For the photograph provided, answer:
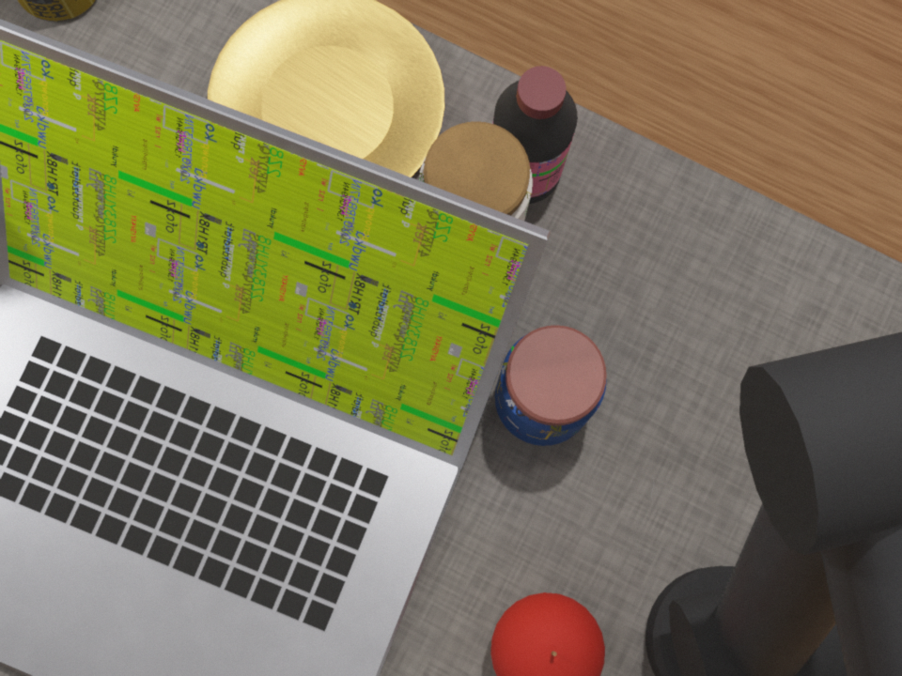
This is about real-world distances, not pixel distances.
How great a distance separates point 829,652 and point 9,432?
547 mm

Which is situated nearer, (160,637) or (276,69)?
(160,637)

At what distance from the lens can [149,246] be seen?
0.740 metres

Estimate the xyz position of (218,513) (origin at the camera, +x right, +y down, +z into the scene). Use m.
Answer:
(-0.158, 0.119, 0.780)

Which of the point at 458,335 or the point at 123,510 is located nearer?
the point at 458,335

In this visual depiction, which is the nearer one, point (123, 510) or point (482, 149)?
point (482, 149)

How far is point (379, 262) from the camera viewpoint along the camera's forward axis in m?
0.687

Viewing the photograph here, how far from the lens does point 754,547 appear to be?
543 millimetres

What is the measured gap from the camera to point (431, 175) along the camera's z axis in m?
0.712

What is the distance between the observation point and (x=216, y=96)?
33.18 inches

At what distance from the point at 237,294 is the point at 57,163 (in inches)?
5.36

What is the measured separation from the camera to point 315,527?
779mm

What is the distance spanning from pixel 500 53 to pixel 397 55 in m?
0.815

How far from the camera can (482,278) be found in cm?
67.0

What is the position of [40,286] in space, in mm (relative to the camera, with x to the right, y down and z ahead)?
(-285, -36, 801)

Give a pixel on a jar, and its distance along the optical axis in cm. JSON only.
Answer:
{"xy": [550, 385], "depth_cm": 71.8}

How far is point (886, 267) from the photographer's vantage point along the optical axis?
2.754ft

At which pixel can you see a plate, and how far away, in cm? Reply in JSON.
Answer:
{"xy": [336, 78], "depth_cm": 86.0}

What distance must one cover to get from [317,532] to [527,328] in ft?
0.677
